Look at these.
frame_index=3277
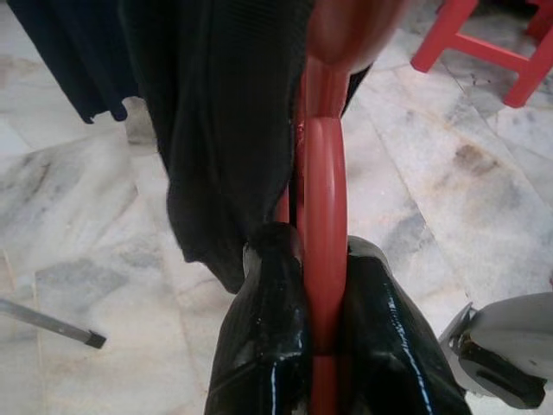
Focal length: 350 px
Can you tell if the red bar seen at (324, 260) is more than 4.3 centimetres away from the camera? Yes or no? Yes.
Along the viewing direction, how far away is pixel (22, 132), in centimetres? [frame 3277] 90.7 centimetres.
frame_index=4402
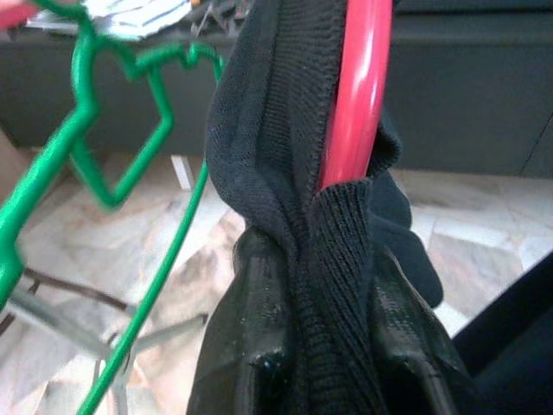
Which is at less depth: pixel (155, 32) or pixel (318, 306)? Pixel (318, 306).
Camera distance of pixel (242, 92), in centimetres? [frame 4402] 10.8 centimetres.
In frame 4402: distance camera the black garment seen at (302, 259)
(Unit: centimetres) 7.2 centimetres.
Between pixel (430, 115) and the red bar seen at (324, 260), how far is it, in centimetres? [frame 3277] 106.4 centimetres.
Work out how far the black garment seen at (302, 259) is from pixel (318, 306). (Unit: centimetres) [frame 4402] 1.1 centimetres.
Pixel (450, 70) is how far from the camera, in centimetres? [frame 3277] 107.4 centimetres.
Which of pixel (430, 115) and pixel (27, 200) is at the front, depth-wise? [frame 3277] Pixel (27, 200).
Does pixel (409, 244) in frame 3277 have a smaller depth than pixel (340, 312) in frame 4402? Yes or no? No.
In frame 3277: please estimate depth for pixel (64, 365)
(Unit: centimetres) 68.2 centimetres.
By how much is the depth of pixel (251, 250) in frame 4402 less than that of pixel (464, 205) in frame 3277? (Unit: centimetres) 81.3 centimetres.
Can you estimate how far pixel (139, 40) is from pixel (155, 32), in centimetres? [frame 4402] 4.7 centimetres.
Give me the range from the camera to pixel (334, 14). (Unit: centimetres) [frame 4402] 7.0 centimetres.
